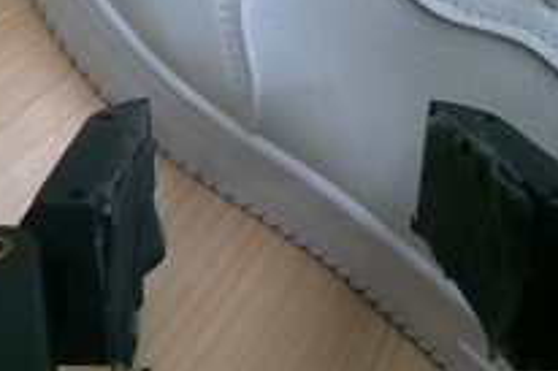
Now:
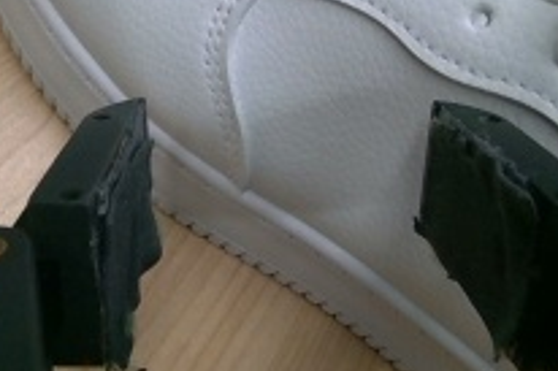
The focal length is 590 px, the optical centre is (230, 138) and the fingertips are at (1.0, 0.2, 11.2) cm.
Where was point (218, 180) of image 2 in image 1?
[227, 124]
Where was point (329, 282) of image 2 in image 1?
[330, 231]
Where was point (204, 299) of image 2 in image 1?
[211, 245]
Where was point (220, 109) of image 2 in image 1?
[233, 53]
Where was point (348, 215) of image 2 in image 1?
[349, 157]
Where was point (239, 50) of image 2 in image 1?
out of view
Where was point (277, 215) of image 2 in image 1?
[283, 159]
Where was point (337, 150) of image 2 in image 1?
[341, 93]
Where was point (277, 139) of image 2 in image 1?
[285, 82]
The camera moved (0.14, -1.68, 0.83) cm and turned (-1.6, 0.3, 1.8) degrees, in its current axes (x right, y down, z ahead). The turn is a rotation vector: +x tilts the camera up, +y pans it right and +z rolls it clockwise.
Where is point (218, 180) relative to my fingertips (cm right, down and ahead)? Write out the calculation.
Same point in image 1: (227, 124)
Lens distortion: small
Without the rotation = (227, 124) rotated by (1.6, -0.3, -1.8) degrees = (223, 108)
Parallax in y = 108 - 180 = -72 px
Pixels from centre = 108 - 138 = -30 px
Depth = (focal length * move down - pixels from centre * move ahead) / parallax = (590 * (-1.68) - (-30) * 0.83) / (-72) = (-991.2 - (-24.9)) / (-72) = -966.3 / (-72) = 13.4 cm
Right of the camera = (x - centre x) * depth / focal length = (218 - 230) * 13.4 / 590 = -0.3 cm
Down from the camera = (y - centre y) * depth / focal length = (180 - 138) * 13.4 / 590 = 1.0 cm
From the fingertips = (right, down, depth) - fingertips = (-0.3, 1.0, 13.4) - (1.0, 0.2, 11.2) = (-1.3, 0.8, 2.2) cm
Would the fingertips close on that exact spot? no
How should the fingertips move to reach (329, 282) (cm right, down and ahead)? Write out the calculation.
Same point in image 1: (330, 231)
Lens distortion: small
Without the rotation = (330, 231) rotated by (1.6, -0.3, -1.8) degrees = (329, 211)
Parallax in y = 211 - 282 = -71 px
Pixels from centre = 211 - 138 = 73 px
Depth = (focal length * move down - pixels from centre * move ahead) / parallax = (590 * (-1.68) - 73 * 0.83) / (-71) = (-991.2 - 60.59) / (-71) = -1051.79 / (-71) = 14.8 cm
Right of the camera = (x - centre x) * depth / focal length = (329 - 230) * 14.8 / 590 = 2.5 cm
Down from the camera = (y - centre y) * depth / focal length = (282 - 138) * 14.8 / 590 = 3.6 cm
From the fingertips = (right, down, depth) - fingertips = (2.5, 3.6, 14.8) - (1.0, 0.2, 11.2) = (1.5, 3.4, 3.6) cm
Would the fingertips close on that exact spot? no
